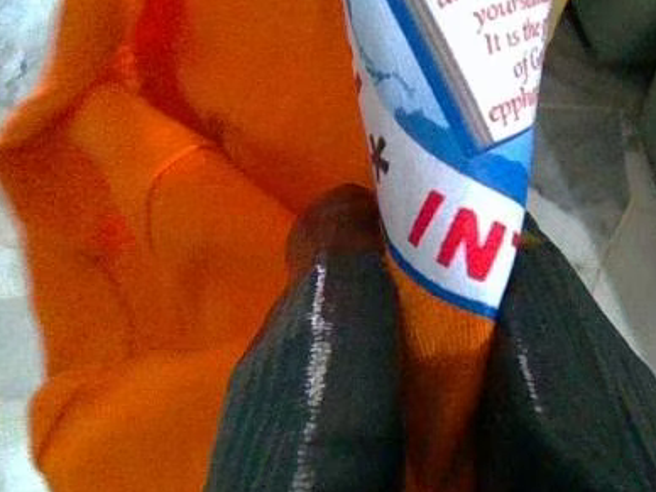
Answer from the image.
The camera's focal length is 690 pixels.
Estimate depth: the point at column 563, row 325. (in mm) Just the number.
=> 61
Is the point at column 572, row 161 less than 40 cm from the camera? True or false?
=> False
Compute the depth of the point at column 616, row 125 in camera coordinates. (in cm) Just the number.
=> 100.7
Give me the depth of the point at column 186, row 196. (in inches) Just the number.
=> 4.8
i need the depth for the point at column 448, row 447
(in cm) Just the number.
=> 6.7
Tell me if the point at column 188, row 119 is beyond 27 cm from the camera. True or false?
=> False
